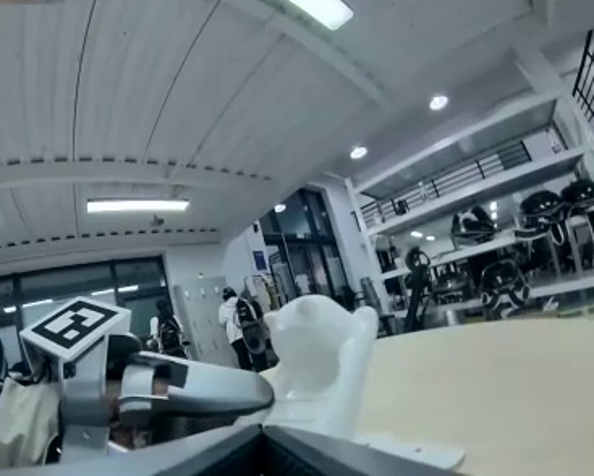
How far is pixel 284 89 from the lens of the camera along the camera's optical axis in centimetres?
231.8

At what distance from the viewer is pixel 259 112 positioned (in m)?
2.50

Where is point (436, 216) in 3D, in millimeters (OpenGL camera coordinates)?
(1298, 250, -2234)

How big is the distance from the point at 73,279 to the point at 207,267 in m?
2.43

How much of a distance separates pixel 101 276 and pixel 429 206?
15.379ft

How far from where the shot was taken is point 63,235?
111.64 inches

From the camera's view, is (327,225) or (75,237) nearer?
(75,237)

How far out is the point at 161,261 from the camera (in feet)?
13.72

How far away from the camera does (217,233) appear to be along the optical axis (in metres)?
4.86

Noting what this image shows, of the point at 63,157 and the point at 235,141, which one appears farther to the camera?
the point at 235,141

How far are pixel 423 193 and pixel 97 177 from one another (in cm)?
303.4

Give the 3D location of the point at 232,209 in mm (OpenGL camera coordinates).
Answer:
(-1132, 529, -4333)

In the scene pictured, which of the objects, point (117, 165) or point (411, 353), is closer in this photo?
point (411, 353)

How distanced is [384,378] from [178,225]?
173.29 inches

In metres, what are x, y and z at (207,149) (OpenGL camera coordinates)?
(-0.982, 1.044, -2.734)

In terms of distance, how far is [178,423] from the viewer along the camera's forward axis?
11.3 cm

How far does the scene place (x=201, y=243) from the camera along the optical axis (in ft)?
15.18

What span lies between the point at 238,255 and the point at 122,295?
241.9 cm

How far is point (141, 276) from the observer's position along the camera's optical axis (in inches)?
151.16

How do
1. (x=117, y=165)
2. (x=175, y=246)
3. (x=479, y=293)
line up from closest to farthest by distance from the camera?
(x=479, y=293)
(x=117, y=165)
(x=175, y=246)

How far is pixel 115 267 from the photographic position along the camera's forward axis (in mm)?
3606

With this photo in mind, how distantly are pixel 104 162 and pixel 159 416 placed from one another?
292.6 cm

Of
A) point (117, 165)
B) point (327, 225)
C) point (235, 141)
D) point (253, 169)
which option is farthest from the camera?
point (327, 225)
